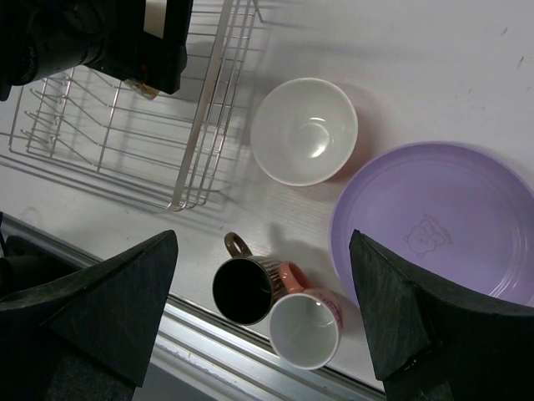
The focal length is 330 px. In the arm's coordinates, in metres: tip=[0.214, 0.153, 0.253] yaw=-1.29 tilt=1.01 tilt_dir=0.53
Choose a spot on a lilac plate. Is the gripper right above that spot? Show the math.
Lilac plate: at (444, 205)
Going straight down, the gripper lands at: (349, 231)
Offset right in the image ≈ 0.099 m
Offset up in the image ≈ 0.029 m
Image right, in the arm's axes = (cos(yaw), sin(yaw)) = (cos(-1.29), sin(-1.29)) = (0.277, -0.961)
Image up, in the arm's axes = (-sin(yaw), cos(yaw)) = (0.961, 0.277)
Move = offset right * image right + offset up * image up = 0.099 * (0.277, -0.961) + 0.029 * (0.961, 0.277) = (0.055, -0.087) m
Target = tip + move = (0.214, 0.153) + (0.055, -0.087) = (0.269, 0.066) m
Length of the move = sqrt(0.055^2 + (-0.087)^2) = 0.103 m
Lined up (within 0.02 m)? 0.103 >= 0.02, so no
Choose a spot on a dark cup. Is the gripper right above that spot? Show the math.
Dark cup: at (247, 283)
Going straight down, the gripper lands at: (349, 231)
Offset right in the image ≈ -0.111 m
Offset up in the image ≈ -0.060 m
Image right, in the arm's axes = (cos(yaw), sin(yaw)) = (cos(-1.29), sin(-1.29)) = (0.277, -0.961)
Image up, in the arm's axes = (-sin(yaw), cos(yaw)) = (0.961, 0.277)
Move = offset right * image right + offset up * image up = -0.111 * (0.277, -0.961) + (-0.060) * (0.961, 0.277) = (-0.088, 0.090) m
Target = tip + move = (0.214, 0.153) + (-0.088, 0.090) = (0.126, 0.243) m
Length of the move = sqrt((-0.088)^2 + 0.090^2) = 0.126 m
Lined up (within 0.02 m)? 0.126 >= 0.02, so no
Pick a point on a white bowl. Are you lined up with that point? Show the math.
White bowl: at (304, 124)
Going straight down, the gripper lands at: (349, 231)
Offset right in the image ≈ -0.051 m
Offset up in the image ≈ 0.128 m
Image right, in the arm's axes = (cos(yaw), sin(yaw)) = (cos(-1.29), sin(-1.29)) = (0.277, -0.961)
Image up, in the arm's axes = (-sin(yaw), cos(yaw)) = (0.961, 0.277)
Move = offset right * image right + offset up * image up = -0.051 * (0.277, -0.961) + 0.128 * (0.961, 0.277) = (0.109, 0.084) m
Target = tip + move = (0.214, 0.153) + (0.109, 0.084) = (0.323, 0.237) m
Length of the move = sqrt(0.109^2 + 0.084^2) = 0.138 m
Lined up (within 0.02 m)? 0.138 >= 0.02, so no
